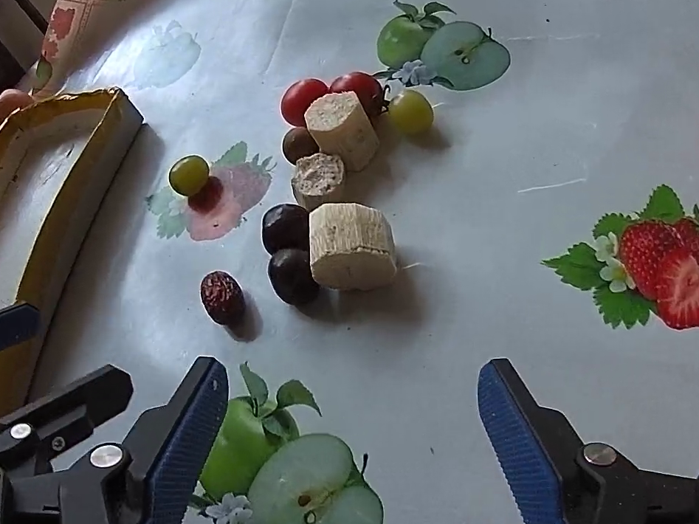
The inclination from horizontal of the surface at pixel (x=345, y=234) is 10 degrees.
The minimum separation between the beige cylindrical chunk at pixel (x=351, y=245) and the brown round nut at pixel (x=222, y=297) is 4 centimetres.
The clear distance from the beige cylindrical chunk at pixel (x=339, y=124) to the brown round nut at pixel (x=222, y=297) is 8 centimetres.
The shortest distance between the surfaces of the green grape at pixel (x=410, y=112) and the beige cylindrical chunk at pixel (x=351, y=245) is 7 centimetres.
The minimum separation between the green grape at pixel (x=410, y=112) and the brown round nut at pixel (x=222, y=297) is 12 centimetres.
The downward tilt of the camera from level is 55 degrees.
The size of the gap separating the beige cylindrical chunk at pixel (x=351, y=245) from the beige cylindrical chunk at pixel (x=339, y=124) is 5 centimetres.
